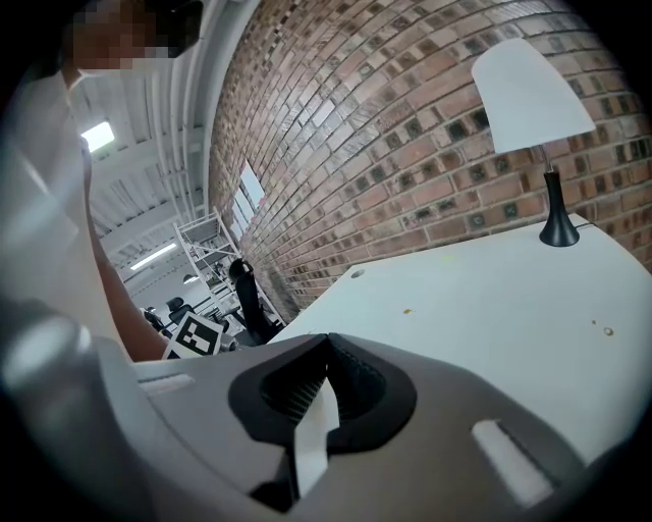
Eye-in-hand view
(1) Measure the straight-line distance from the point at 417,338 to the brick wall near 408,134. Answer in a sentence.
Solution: In the real scene, the point at 417,338 and the brick wall near 408,134 are separated by 495 millimetres, point to point.
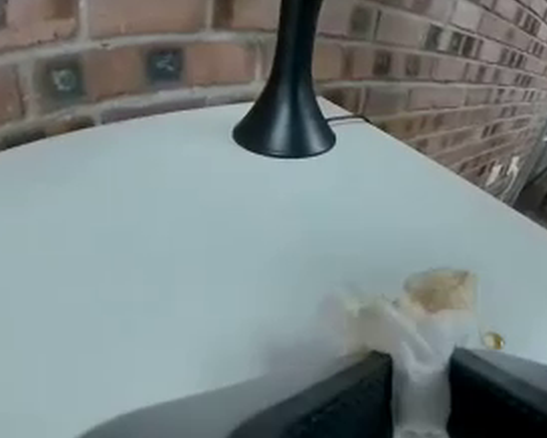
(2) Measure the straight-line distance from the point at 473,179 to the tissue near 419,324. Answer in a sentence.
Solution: In the real scene, the point at 473,179 and the tissue near 419,324 are separated by 1050 millimetres, point to point.
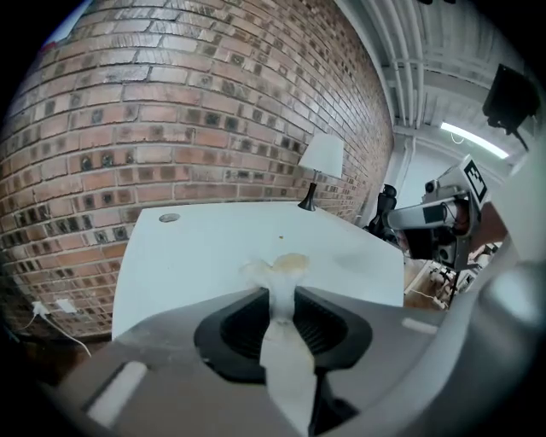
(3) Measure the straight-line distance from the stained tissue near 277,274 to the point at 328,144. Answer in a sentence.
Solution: In the real scene, the stained tissue near 277,274 and the point at 328,144 are separated by 575 millimetres, point to point.
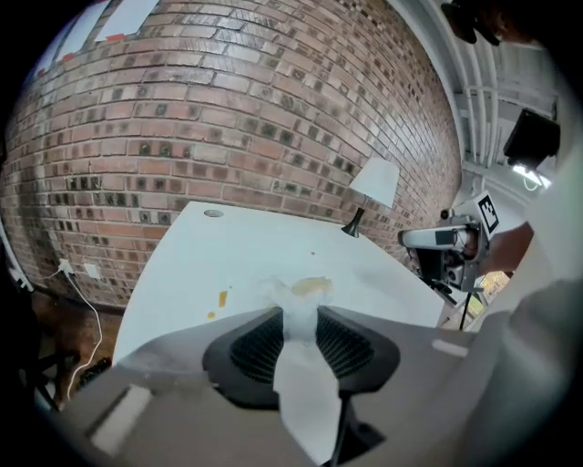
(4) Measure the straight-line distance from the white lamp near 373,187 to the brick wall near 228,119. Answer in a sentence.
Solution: In the real scene, the white lamp near 373,187 and the brick wall near 228,119 are separated by 573 millimetres, point to point.
